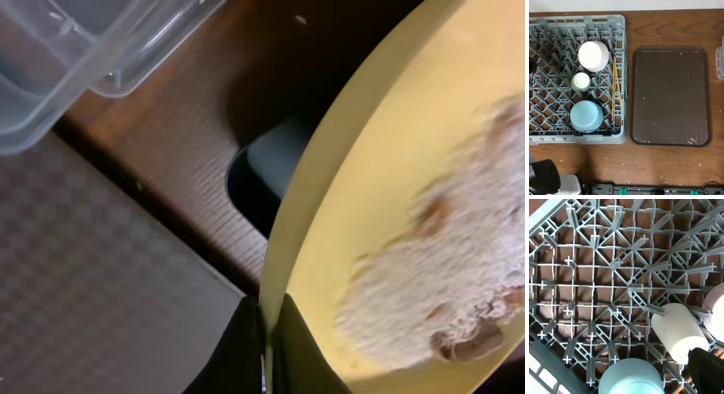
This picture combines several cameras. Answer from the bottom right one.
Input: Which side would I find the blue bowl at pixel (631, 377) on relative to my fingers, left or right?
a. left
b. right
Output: b. right
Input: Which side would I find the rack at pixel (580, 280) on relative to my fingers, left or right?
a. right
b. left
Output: b. left
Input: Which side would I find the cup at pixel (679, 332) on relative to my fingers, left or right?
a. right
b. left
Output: a. right
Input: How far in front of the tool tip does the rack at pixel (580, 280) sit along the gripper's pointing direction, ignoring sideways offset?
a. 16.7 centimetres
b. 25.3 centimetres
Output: b. 25.3 centimetres
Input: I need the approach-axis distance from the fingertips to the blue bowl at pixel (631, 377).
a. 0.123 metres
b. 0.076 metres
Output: a. 0.123 metres
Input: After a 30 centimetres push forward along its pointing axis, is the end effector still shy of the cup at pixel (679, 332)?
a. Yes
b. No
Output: b. No
